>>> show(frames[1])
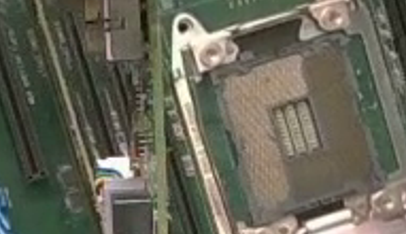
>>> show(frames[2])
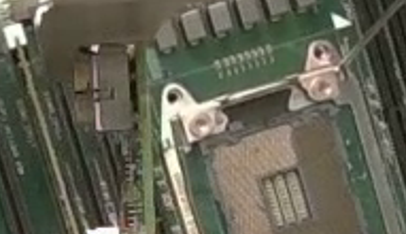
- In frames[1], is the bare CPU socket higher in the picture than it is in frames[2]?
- Yes.
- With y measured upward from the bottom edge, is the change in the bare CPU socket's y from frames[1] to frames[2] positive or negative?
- Negative.
